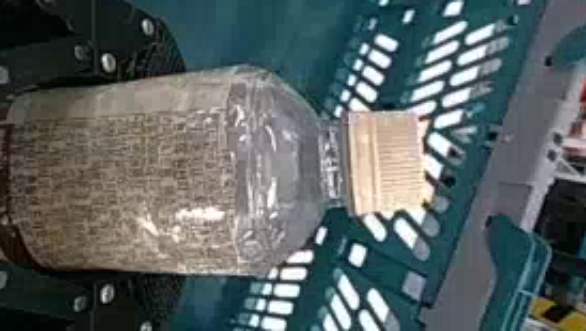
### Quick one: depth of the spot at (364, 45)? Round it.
Roughly 0.37 m from the viewpoint.

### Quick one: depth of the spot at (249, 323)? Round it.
Roughly 0.36 m from the viewpoint.

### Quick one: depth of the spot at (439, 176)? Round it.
Roughly 0.25 m from the viewpoint.

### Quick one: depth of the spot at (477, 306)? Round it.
Roughly 0.20 m from the viewpoint.

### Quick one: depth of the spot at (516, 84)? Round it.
Roughly 0.22 m from the viewpoint.

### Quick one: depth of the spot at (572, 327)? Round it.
Roughly 1.71 m from the viewpoint.

